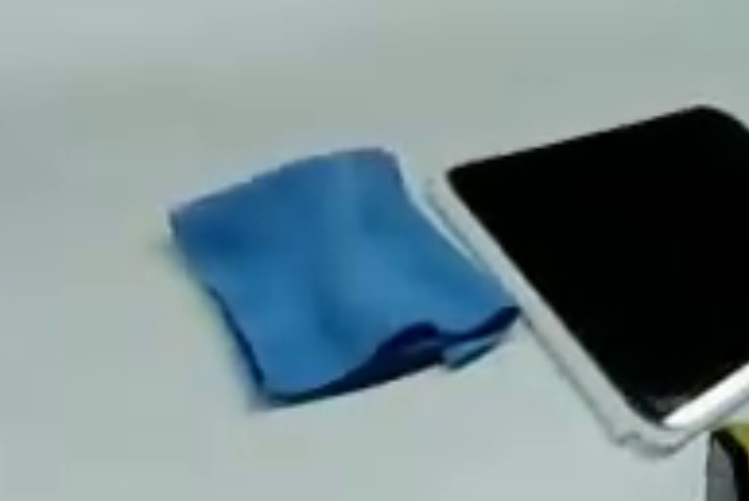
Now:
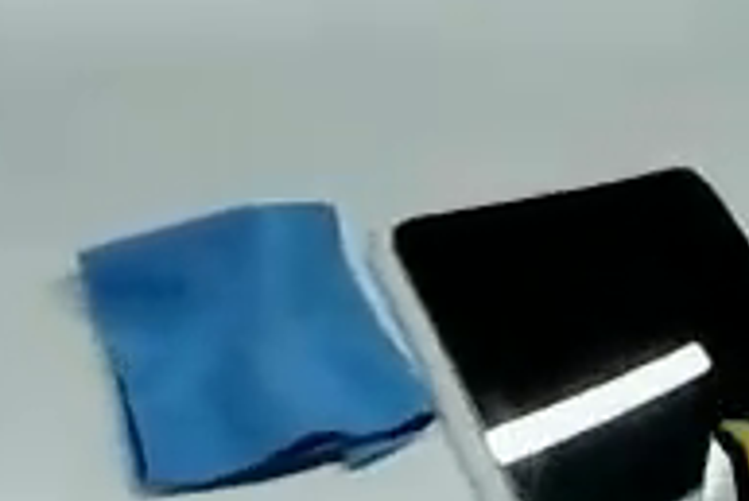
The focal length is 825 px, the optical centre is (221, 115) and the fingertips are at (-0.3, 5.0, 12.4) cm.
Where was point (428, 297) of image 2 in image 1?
[491, 227]
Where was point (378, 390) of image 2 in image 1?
[462, 293]
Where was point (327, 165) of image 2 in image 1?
[377, 131]
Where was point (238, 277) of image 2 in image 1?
[310, 220]
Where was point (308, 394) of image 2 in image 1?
[397, 302]
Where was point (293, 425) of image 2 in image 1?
[388, 326]
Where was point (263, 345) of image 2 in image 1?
[346, 271]
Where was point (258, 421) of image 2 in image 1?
[356, 329]
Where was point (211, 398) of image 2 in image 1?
[309, 317]
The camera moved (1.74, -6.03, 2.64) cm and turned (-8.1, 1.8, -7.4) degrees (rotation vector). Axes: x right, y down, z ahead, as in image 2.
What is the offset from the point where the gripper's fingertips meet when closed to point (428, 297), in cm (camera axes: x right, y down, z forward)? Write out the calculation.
Match in image 1: (491, 227)
Lens distortion: small
With the camera's turn undone = (491, 227) rotated by (8.1, -1.8, 7.4) degrees = (451, 141)
Shift in y = 141 - 297 = -156 px
Pixels from centre = 141 - 115 = 26 px
Depth = (focal length × move down - pixels from centre × move ahead) / shift = (825 × (-6.03) - 26 × 2.64) / (-156) = (-4974.75 - 68.64) / (-156) = -5043.39 / (-156) = 32.3 cm
Right of the camera ≈ 8.5 cm
Down from the camera ≈ 7.4 cm
Offset = (right, down, depth) - fingertips = (8.5, 7.4, 32.3) - (-0.3, 5.0, 12.4) = (8.8, 2.4, 19.9) cm
Is that point where the fingertips would close? no
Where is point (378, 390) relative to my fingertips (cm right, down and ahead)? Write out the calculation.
Match in image 1: (462, 293)
Lens distortion: large, but it has little effect on this depth
With the camera's turn undone = (462, 293) rotated by (8.1, -1.8, 7.4) degrees = (412, 200)
Shift in y = 200 - 390 = -190 px
Pixels from centre = 200 - 115 = 85 px
Depth = (focal length × move down - pixels from centre × move ahead) / shift = (825 × (-6.03) - 85 × 2.64) / (-190) = (-4974.75 - 224.4) / (-190) = -5199.15 / (-190) = 27.4 cm
Right of the camera ≈ 5.5 cm
Down from the camera ≈ 9.6 cm
Offset = (right, down, depth) - fingertips = (5.5, 9.6, 27.4) - (-0.3, 5.0, 12.4) = (5.8, 4.6, 15.0) cm
Is that point where the fingertips would close? no
